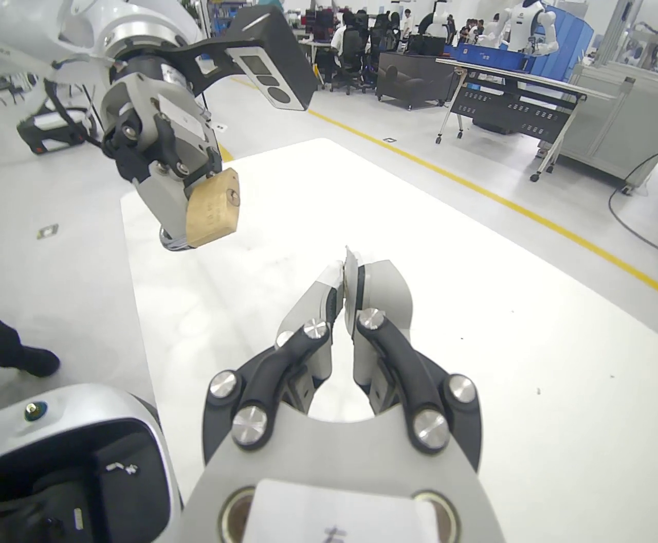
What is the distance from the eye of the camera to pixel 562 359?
298 mm

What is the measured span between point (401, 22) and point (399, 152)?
293.1 cm

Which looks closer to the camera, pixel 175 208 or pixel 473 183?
pixel 175 208

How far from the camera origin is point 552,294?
14.53 inches

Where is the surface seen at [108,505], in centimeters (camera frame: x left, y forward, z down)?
(54.0, 49.6, 58.5)

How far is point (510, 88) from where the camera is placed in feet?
6.728

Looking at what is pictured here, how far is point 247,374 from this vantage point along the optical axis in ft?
0.249

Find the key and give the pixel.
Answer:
(349, 264)

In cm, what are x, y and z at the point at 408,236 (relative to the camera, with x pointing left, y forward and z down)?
(-14.6, 46.7, -4.9)

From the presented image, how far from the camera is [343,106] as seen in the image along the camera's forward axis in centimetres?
381.7

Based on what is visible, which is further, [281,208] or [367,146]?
[367,146]

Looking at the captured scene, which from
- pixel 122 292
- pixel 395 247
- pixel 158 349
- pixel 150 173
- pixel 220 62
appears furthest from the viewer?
pixel 122 292

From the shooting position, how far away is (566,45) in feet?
9.473

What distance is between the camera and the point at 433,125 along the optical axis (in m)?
3.204

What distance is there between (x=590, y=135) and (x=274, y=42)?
3.212 m

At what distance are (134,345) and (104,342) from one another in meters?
0.160

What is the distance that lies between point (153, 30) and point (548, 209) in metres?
2.423

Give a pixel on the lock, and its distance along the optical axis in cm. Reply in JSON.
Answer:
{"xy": [213, 207], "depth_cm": 14.3}

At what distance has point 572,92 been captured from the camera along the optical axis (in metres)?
1.690
